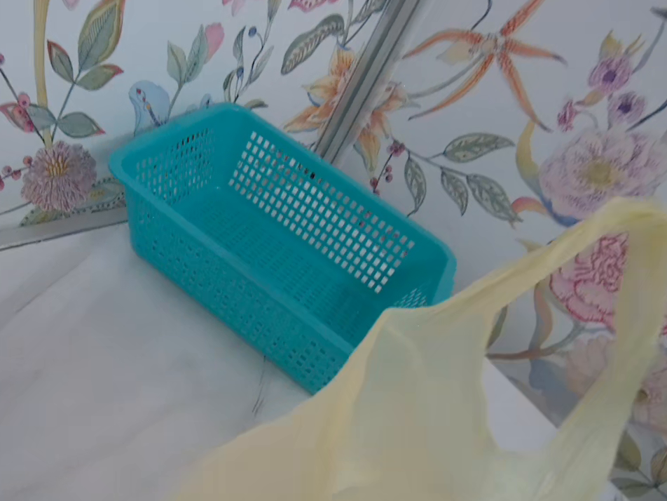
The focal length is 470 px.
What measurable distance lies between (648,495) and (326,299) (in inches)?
18.54

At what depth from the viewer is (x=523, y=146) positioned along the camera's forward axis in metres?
0.701

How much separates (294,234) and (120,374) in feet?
1.060

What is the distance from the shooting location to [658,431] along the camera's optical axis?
0.669 metres

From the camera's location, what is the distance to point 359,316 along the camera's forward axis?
2.021ft

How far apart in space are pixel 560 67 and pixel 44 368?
2.165 feet

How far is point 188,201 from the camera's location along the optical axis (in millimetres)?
601

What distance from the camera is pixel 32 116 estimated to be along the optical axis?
42.3cm

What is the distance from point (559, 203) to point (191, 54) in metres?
0.487

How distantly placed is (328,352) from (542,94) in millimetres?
440

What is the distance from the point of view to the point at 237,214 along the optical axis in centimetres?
63.9

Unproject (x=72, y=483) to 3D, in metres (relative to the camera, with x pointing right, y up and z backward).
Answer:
(-0.196, -0.165, -0.310)

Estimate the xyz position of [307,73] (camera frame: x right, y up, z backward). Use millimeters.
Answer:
(-45, 236, -715)

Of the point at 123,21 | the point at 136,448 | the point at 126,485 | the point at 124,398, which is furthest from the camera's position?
the point at 123,21

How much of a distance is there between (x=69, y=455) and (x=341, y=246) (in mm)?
418

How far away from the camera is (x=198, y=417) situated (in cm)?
40.5

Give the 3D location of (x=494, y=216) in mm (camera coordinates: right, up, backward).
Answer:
(209, 39, -733)

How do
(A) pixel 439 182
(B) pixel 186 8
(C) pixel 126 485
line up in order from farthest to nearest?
1. (A) pixel 439 182
2. (B) pixel 186 8
3. (C) pixel 126 485

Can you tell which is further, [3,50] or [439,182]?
[439,182]

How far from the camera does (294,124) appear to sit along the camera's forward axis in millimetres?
775

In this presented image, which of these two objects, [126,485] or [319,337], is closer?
[126,485]

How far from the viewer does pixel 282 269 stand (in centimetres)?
60.5

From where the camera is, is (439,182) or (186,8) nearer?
(186,8)
